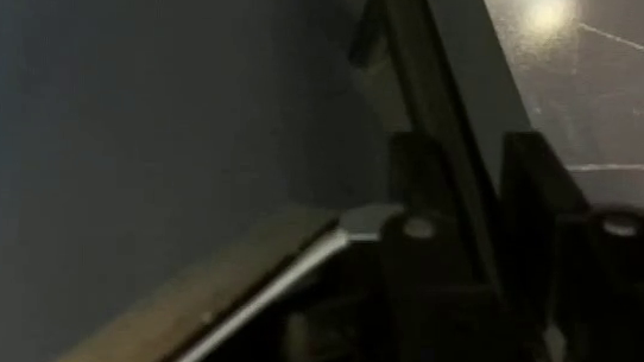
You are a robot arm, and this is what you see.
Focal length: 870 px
Q1. What is the depth value of the surface at (x=208, y=90)? Measure in millimeters.
A1. Along the camera's viewing axis, the surface at (x=208, y=90) is 214 millimeters out.

Q2. Is it the surface at (x=257, y=297) or the surface at (x=483, y=211) that's closer to the camera?
A2. In the comparison between the surface at (x=257, y=297) and the surface at (x=483, y=211), the closer to the camera is the surface at (x=257, y=297).

Q3. Please compute the straight-line distance between the surface at (x=208, y=90) and the surface at (x=483, y=211). Measure in millimeters.
A3. The real-world distance between the surface at (x=208, y=90) and the surface at (x=483, y=211) is approximately 82 millimeters.

Q4. Okay, the surface at (x=618, y=16) versus the surface at (x=228, y=46): which one's closer to the camera?
A4. In the comparison between the surface at (x=618, y=16) and the surface at (x=228, y=46), the closer to the camera is the surface at (x=228, y=46).

Q5. From where this photo was taken, how far away is the surface at (x=635, y=44)? Measure in millimeters.
A5. The z-distance from the camera to the surface at (x=635, y=44) is 312 millimeters.

Q6. how about the surface at (x=327, y=46), is it farther than 110 millimeters from the camera
A6. Yes

